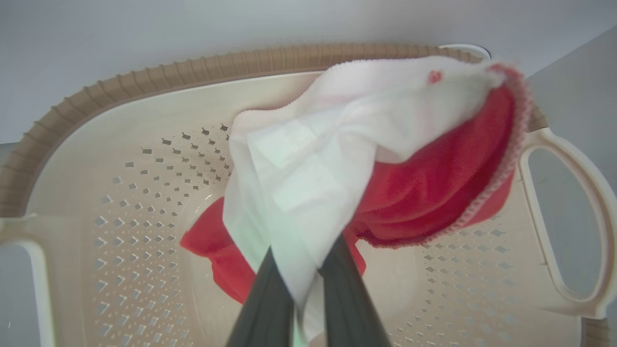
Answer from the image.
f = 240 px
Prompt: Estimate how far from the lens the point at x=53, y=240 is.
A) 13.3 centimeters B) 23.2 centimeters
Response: A)

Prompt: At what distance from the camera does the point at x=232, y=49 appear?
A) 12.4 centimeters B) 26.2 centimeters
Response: A)

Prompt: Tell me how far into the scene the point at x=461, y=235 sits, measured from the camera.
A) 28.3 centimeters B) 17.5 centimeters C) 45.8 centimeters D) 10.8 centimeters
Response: B)

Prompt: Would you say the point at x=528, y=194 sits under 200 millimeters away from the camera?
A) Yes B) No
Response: A)

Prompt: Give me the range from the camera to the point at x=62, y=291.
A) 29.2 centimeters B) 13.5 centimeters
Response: B)

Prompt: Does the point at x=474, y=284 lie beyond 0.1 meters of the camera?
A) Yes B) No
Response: A)

